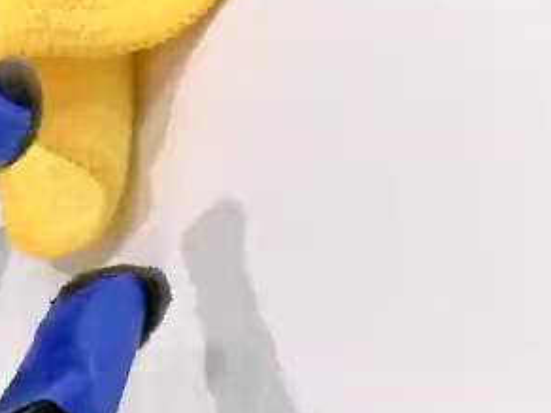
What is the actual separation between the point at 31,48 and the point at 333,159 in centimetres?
6.8

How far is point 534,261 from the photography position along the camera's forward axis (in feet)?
0.384

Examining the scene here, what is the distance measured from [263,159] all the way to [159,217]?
0.112ft

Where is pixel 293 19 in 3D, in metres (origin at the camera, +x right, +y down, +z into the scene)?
(0.003, -0.034, 0.156)

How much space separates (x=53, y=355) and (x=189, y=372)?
0.064 metres

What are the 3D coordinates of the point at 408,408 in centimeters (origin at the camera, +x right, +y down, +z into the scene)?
(2.0, 3.0, 13.0)

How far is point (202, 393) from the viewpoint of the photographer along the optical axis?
0.538 feet

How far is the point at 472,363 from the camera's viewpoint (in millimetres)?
123

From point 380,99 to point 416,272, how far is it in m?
0.029

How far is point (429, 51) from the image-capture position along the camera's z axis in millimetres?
133

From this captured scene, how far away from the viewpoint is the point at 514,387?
0.387 feet

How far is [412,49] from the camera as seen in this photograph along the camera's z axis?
0.444 feet

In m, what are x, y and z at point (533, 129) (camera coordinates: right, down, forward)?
(0.034, -0.010, 0.118)

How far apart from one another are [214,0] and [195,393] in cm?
7.8

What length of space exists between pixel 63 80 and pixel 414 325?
92mm

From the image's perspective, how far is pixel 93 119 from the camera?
17.9 centimetres

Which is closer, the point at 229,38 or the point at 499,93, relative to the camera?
the point at 499,93

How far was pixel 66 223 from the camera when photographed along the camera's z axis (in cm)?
18.1

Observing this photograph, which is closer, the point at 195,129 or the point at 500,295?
the point at 500,295

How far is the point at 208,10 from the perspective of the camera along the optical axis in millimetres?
176
